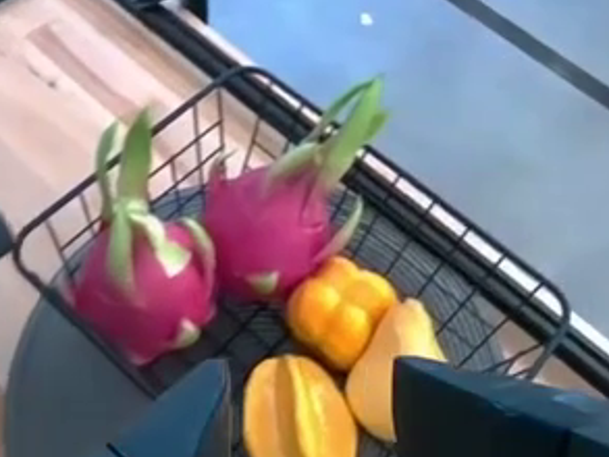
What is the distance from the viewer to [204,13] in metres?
0.702

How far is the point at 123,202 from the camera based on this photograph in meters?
0.399

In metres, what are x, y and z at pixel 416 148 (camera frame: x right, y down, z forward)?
(0.276, -0.197, 1.731)

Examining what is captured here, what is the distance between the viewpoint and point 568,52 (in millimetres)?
1998

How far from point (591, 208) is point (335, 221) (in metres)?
1.335

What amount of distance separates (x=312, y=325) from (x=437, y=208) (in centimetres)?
19.0

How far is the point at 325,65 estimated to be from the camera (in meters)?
1.832

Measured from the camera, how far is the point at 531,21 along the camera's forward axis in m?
2.043

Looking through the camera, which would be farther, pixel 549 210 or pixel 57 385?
pixel 549 210

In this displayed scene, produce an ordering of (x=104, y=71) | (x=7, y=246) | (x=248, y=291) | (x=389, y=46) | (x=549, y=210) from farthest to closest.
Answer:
(x=389, y=46)
(x=549, y=210)
(x=104, y=71)
(x=248, y=291)
(x=7, y=246)

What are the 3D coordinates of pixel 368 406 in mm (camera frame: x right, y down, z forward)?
(42, 117, 442)

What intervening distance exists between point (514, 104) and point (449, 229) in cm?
139.2

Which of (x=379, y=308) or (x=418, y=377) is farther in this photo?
(x=379, y=308)

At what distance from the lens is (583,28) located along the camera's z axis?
206.5 cm

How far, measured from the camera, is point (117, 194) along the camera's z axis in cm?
41.0

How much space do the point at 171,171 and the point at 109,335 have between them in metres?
0.203

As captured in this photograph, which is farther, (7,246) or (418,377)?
(7,246)

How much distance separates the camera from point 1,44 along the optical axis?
62.6cm

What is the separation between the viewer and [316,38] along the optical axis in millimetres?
1883

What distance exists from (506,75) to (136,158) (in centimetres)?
169.0

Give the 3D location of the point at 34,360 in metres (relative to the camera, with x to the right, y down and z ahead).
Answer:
(-0.200, 0.098, 0.478)

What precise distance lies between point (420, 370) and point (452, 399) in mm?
11

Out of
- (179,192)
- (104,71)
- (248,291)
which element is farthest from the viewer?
(104,71)
